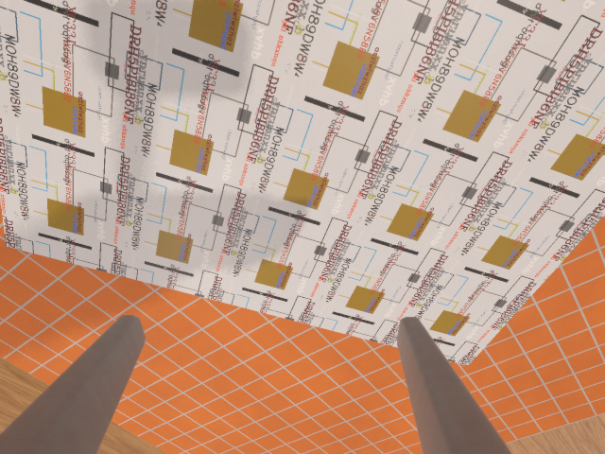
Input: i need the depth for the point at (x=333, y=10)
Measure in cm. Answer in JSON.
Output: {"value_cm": 13.8}
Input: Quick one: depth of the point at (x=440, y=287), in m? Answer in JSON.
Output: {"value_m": 0.209}
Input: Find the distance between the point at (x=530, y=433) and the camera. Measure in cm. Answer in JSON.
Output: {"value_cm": 28.6}
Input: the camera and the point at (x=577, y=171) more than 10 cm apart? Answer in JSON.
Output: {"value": true}
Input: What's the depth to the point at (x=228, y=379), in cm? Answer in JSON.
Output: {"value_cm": 25.9}
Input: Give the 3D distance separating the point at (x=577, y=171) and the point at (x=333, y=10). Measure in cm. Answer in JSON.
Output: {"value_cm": 13.6}
